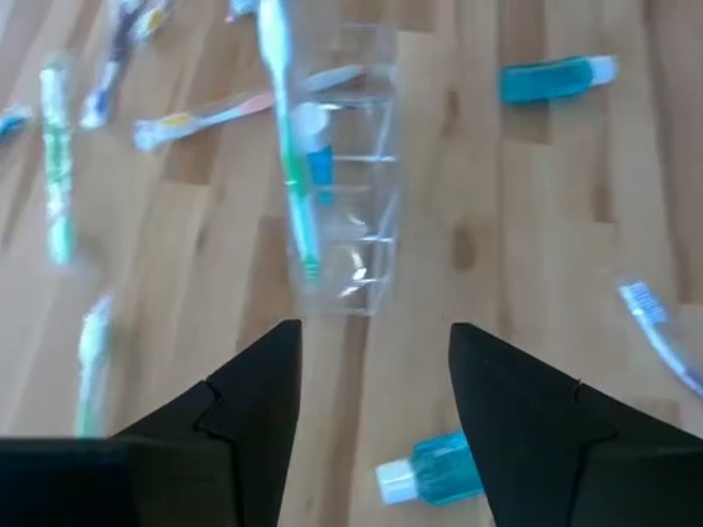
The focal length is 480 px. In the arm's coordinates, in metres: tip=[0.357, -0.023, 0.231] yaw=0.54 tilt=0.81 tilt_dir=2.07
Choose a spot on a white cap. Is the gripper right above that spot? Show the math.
White cap: at (396, 477)
Going straight down, the gripper lands at: (334, 448)
Error right in the image ~ 0.037 m
Error up in the image ~ -0.019 m
Image right, in the arm's axes = (cos(yaw), sin(yaw)) = (cos(0.54), sin(0.54)) = (0.858, 0.514)
Image up, in the arm's axes = (-sin(yaw), cos(yaw)) = (-0.514, 0.858)
Move = error right * image right + error up * image up = 0.037 * (0.858, 0.514) + (-0.019) * (-0.514, 0.858) = (0.042, 0.003) m
Target = tip + move = (0.357, -0.023) + (0.042, 0.003) = (0.399, -0.020) m
Distance to move = sqrt(0.042**2 + 0.003**2) = 0.042 m
Lined up (within 0.02 m)? 0.042 >= 0.02, so no
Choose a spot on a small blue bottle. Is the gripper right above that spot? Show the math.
Small blue bottle: at (545, 81)
Going straight down, the gripper lands at: (334, 448)
Error right in the image ~ 0.169 m
Error up in the image ~ 0.276 m
Image right, in the arm's axes = (cos(yaw), sin(yaw)) = (cos(0.54), sin(0.54)) = (0.858, 0.514)
Image up, in the arm's axes = (-sin(yaw), cos(yaw)) = (-0.514, 0.858)
Move = error right * image right + error up * image up = 0.169 * (0.858, 0.514) + 0.276 * (-0.514, 0.858) = (0.003, 0.324) m
Target = tip + move = (0.357, -0.023) + (0.003, 0.324) = (0.360, 0.301) m
Distance to move = sqrt(0.003**2 + 0.324**2) = 0.324 m
Lined up (within 0.02 m)? 0.324 >= 0.02, so no
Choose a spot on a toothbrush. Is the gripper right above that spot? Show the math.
Toothbrush: at (646, 309)
Going straight down, the gripper lands at: (334, 448)
Error right in the image ~ 0.213 m
Error up in the image ~ 0.088 m
Image right, in the arm's axes = (cos(yaw), sin(yaw)) = (cos(0.54), sin(0.54)) = (0.858, 0.514)
Image up, in the arm's axes = (-sin(yaw), cos(yaw)) = (-0.514, 0.858)
Move = error right * image right + error up * image up = 0.213 * (0.858, 0.514) + 0.088 * (-0.514, 0.858) = (0.138, 0.185) m
Target = tip + move = (0.357, -0.023) + (0.138, 0.185) = (0.495, 0.162) m
Distance to move = sqrt(0.138**2 + 0.185**2) = 0.231 m
Lined up (within 0.02 m)? 0.231 >= 0.02, so no
